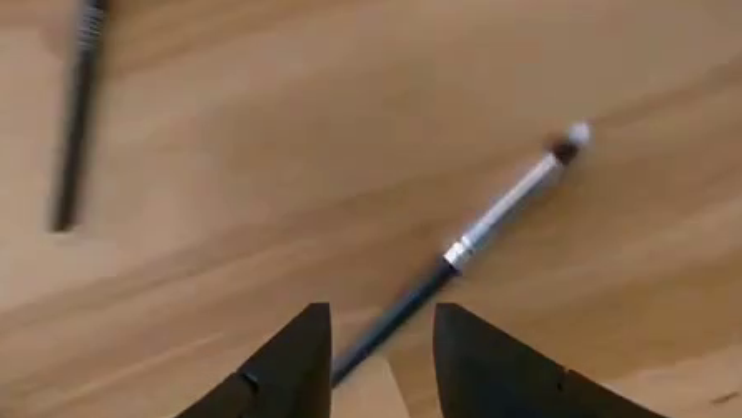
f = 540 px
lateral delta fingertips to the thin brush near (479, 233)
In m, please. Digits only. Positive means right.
0.029
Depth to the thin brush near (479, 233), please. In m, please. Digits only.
0.154
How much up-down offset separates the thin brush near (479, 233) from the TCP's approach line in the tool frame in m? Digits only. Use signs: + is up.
0.001
